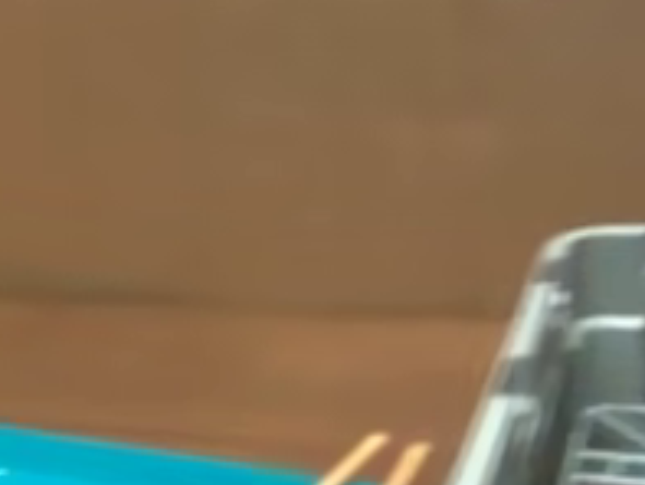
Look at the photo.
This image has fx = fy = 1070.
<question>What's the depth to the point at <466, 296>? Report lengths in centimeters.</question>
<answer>~64.8 cm.</answer>
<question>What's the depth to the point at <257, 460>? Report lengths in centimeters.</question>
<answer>~52.3 cm.</answer>
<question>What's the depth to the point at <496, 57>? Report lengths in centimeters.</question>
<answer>~59.5 cm.</answer>
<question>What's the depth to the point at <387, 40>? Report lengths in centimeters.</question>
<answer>~61.2 cm.</answer>
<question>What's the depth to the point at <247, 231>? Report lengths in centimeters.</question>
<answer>~68.6 cm.</answer>
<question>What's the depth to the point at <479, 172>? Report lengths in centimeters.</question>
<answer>~62.0 cm.</answer>
